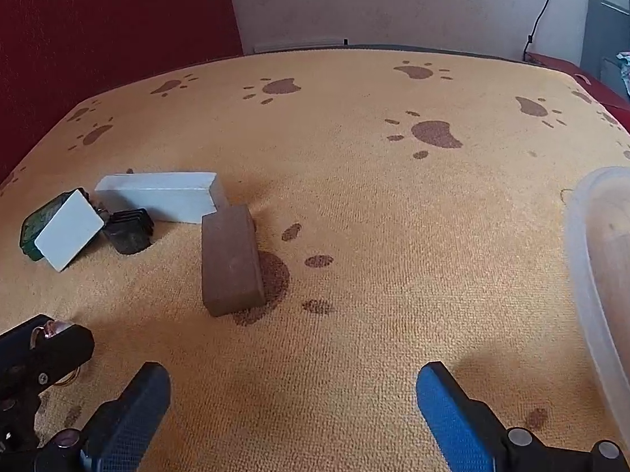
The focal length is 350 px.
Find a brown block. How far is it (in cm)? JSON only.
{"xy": [231, 275], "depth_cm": 16.2}
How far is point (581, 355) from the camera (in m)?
0.121
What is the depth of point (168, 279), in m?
0.183
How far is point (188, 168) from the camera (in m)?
0.248
